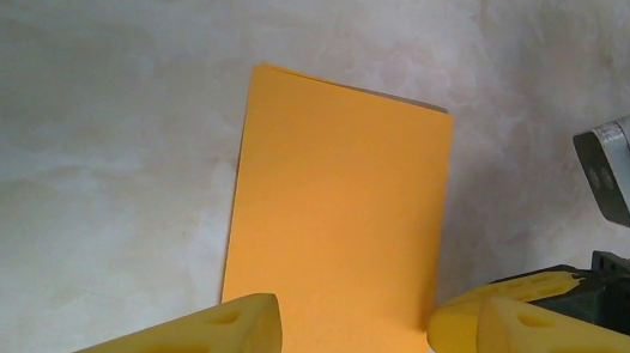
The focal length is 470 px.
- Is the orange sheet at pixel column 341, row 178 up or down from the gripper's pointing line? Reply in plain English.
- For pointing at the orange sheet at pixel column 341, row 178, the required vertical shift in the end effector's frame is down.
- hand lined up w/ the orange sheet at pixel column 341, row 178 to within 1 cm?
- no
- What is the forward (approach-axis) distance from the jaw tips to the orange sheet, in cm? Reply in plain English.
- The axial distance from the jaws to the orange sheet is 9.4 cm.
